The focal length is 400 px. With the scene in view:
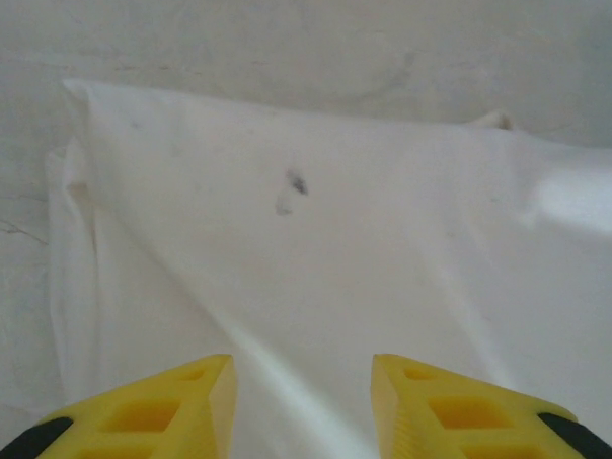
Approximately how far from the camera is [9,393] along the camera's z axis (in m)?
0.137

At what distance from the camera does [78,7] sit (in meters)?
0.167

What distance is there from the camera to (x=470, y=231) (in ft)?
0.726

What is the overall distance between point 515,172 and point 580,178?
56mm

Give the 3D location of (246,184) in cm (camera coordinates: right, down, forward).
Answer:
(-2.7, -2.0, 17.9)

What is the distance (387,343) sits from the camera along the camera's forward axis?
7.53 inches

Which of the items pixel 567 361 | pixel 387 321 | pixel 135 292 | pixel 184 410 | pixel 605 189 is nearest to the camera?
pixel 184 410

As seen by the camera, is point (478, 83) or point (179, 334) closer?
point (179, 334)

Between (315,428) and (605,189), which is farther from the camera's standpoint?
(605,189)

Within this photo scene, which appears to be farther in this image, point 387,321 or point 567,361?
point 567,361

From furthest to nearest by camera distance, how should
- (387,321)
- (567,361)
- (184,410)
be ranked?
(567,361) > (387,321) > (184,410)

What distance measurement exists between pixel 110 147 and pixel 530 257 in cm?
23.0

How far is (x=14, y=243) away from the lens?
145 millimetres

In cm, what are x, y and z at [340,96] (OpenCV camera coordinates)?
(1.8, -7.0, 20.8)

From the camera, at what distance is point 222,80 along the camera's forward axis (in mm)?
186

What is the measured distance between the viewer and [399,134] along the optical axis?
216mm

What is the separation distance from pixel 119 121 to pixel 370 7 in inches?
6.10

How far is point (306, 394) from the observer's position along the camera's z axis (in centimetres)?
17.3

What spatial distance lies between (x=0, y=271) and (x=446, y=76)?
243 millimetres

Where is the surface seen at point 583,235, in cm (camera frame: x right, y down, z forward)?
(17.7, 0.4, 25.5)

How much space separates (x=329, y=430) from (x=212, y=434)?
4.57 inches

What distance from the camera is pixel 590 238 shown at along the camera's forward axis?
0.257m
